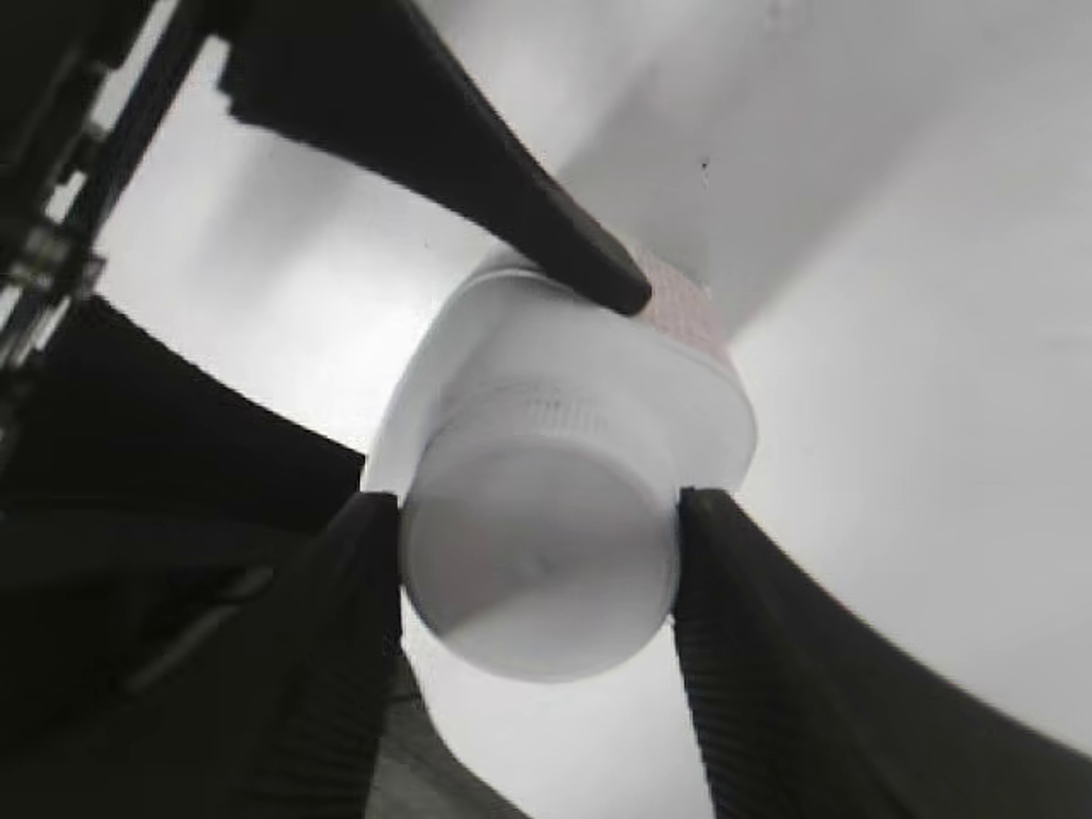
Query: I'd like to know the width of the white cap seen at (533,598).
(A) 3.6 cm
(B) 2.4 cm
(C) 1.7 cm
Result: A
Query: Depth of the white cap seen at (533,598) from the viewer?
(A) 11.4 cm
(B) 7.5 cm
Result: A
